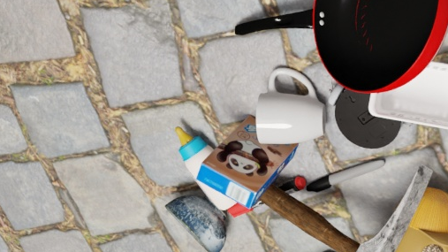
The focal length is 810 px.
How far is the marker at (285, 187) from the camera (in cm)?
125.3
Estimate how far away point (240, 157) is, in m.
1.130
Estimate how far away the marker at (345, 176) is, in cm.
119.2
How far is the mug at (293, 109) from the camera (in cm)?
113.9
